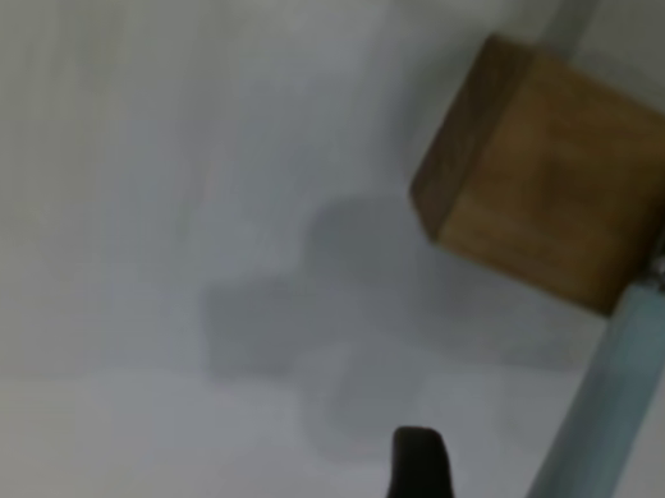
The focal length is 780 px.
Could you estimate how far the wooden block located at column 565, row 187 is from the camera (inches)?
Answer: 4.9 in
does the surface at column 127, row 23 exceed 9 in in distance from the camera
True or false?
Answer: False
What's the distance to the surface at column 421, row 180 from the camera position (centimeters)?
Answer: 14.6 cm
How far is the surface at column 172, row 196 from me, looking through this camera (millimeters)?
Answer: 149 mm
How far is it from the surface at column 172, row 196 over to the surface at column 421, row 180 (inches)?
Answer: 1.9 in
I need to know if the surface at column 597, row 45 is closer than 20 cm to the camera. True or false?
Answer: True
